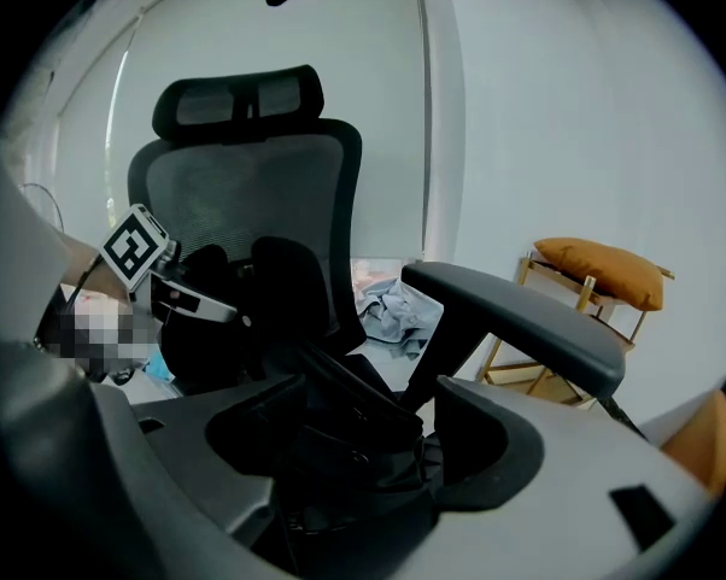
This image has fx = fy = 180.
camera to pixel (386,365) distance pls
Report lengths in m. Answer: 0.618
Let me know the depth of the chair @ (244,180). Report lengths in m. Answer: 0.316
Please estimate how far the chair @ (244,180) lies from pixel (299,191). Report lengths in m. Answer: 0.126
